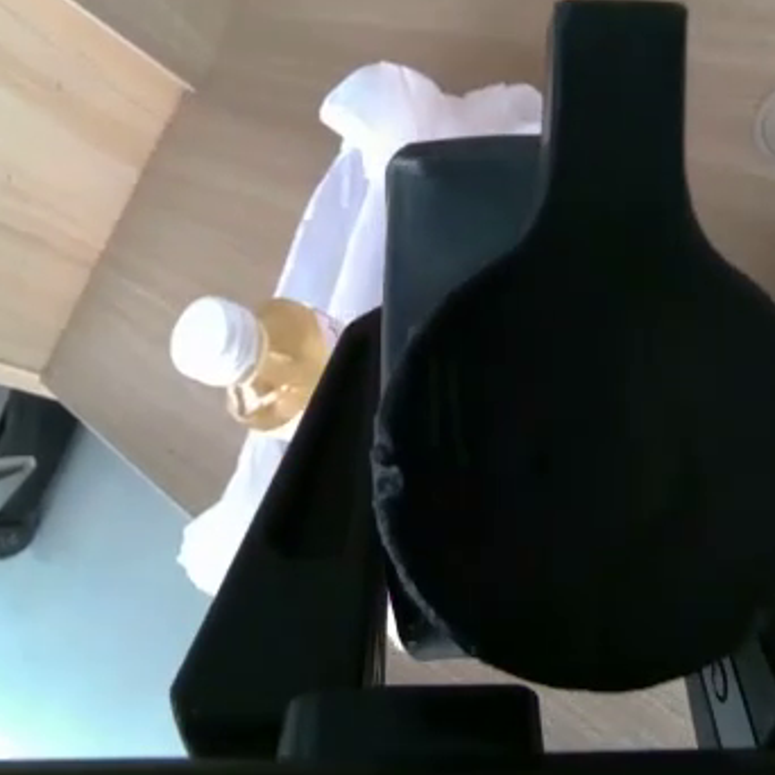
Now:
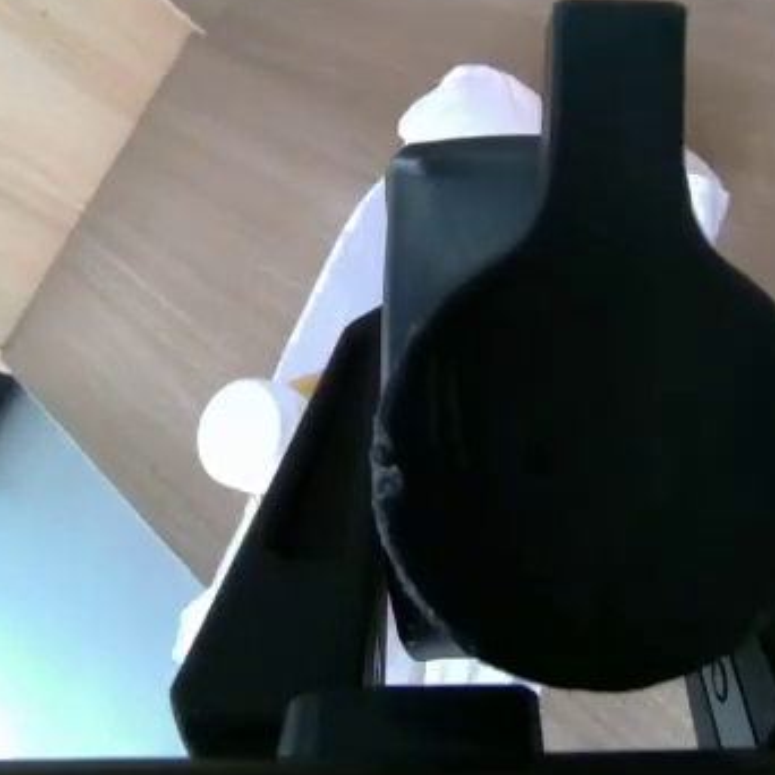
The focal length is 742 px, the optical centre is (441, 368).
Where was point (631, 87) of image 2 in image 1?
on the gripper
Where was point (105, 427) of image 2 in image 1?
[128, 420]
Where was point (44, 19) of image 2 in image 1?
[60, 91]
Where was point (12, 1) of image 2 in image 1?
[33, 78]
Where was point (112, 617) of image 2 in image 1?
[166, 659]
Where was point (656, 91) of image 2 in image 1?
on the gripper
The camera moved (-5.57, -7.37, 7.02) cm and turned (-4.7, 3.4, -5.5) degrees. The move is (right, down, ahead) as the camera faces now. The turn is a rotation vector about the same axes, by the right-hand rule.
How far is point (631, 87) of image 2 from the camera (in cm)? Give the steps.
Match in image 1: it moves with the camera, so can't triangulate
Estimated depth ≈ 6.8 cm
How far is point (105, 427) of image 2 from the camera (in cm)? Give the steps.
Match in image 1: (128, 420)
Lens distortion: small
Corrected for the turn = (128, 420) rotated by (4.7, -3.4, 5.5) degrees = (74, 327)
Parallax in y = 327 − 427 = -100 px
Pixels from centre = 327 − 368 = -41 px
Depth = (focal length × move down − pixels from centre × move ahead) ÷ parallax = (742 × (-7.37) − (-41) × 7.02) ÷ (-100) = (-5468.54 − (-287.82)) ÷ (-100) = -5180.72 ÷ (-100) = 51.8 cm
